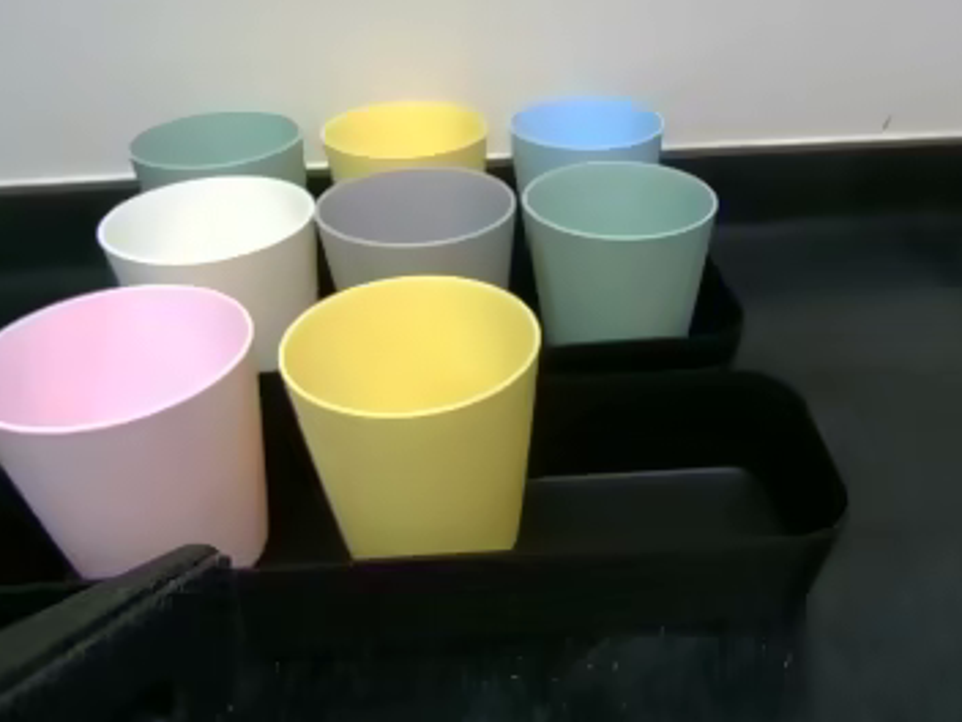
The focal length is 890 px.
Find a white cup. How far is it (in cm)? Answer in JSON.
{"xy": [214, 233], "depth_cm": 36.0}
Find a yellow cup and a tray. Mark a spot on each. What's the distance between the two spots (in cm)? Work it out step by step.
Yellow cup: at (408, 356), depth ~ 28.7 cm
Tray: at (681, 507), depth ~ 32.8 cm
Difference across the image ~ 10.7 cm
Depth difference = 32.8 - 28.7 = 4.1 cm
Straight-line distance = sqrt(difference across the image**2 + depth difference**2) = sqrt(10.7**2 + 4.1**2) = 11.5 cm
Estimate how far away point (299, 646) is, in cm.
27.0
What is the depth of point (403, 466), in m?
0.24
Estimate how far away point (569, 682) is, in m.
0.26
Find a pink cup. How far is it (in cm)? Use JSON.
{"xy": [105, 392], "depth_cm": 28.2}
